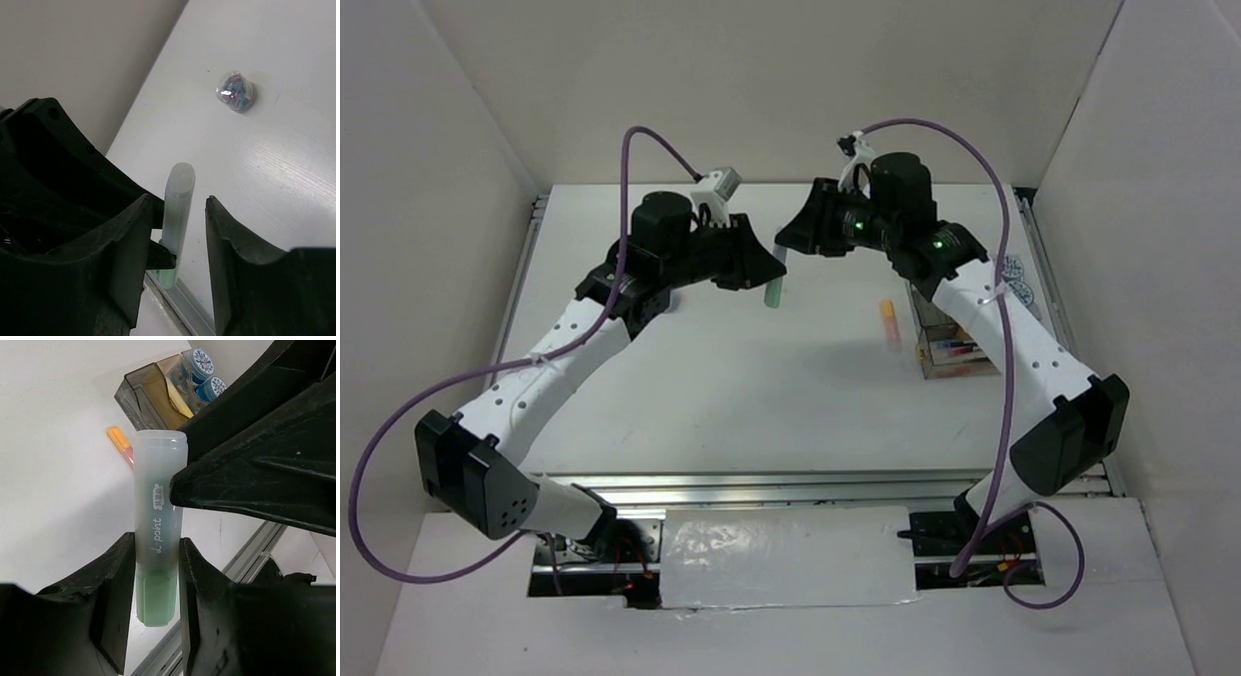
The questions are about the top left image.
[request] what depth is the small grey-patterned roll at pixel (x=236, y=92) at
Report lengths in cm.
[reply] about 48.3 centimeters
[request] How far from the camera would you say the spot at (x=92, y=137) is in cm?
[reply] about 78.3 centimeters
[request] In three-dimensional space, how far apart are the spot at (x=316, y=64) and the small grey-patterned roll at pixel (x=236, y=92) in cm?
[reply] about 13.6 centimeters
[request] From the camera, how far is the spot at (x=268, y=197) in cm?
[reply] about 44.3 centimeters
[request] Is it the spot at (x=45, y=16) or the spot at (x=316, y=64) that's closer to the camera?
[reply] the spot at (x=316, y=64)
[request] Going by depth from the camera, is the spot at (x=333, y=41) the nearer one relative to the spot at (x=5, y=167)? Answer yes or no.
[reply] no
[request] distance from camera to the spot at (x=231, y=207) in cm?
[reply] about 48.7 centimeters
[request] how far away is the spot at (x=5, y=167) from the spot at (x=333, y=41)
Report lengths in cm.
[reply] about 49.2 centimeters
